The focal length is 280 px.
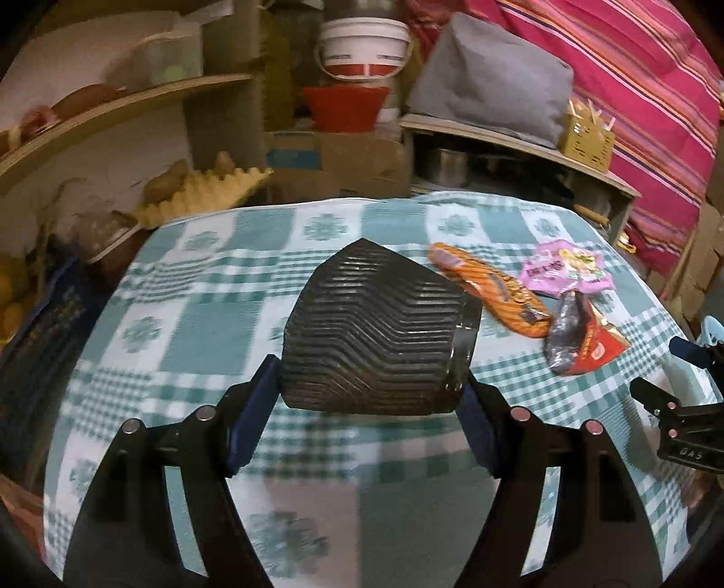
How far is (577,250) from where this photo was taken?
0.246 m

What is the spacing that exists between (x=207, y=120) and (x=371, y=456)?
82.1cm

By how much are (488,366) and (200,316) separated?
239 mm

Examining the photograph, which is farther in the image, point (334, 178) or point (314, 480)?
point (334, 178)

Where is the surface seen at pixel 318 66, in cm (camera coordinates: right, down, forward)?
(-14.1, -72.5, 69.7)

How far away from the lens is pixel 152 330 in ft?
0.659

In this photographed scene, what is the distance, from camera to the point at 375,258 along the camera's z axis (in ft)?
0.370

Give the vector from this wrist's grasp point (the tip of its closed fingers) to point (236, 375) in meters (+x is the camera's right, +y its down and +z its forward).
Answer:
(-0.088, 0.027, 0.047)

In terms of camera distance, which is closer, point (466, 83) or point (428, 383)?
point (428, 383)

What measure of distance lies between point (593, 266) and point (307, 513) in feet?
1.120

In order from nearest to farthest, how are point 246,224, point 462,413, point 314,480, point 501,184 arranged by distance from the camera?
1. point 462,413
2. point 314,480
3. point 246,224
4. point 501,184

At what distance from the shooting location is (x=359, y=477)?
130 mm

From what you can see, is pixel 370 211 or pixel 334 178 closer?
pixel 370 211

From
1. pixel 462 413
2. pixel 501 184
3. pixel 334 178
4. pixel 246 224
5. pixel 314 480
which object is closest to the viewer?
pixel 462 413

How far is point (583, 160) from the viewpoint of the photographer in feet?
1.782

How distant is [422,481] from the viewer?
12.8 cm

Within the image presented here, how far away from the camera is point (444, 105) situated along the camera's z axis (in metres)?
0.720

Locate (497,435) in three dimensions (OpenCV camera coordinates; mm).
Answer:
(38, 42, 64)

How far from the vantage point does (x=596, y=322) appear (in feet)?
0.506

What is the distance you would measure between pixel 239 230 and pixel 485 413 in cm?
32.5

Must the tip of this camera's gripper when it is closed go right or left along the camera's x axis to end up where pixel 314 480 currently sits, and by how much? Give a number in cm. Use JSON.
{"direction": "left", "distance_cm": 2.6}

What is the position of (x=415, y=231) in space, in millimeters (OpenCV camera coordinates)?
(62, -66, 318)

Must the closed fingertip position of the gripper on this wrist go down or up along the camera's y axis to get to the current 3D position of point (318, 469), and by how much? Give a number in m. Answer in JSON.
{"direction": "down", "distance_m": 0.068}

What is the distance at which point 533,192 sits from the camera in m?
0.716

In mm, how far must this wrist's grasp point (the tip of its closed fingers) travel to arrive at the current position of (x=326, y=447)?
64

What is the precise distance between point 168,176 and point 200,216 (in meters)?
0.343

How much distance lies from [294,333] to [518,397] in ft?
0.519
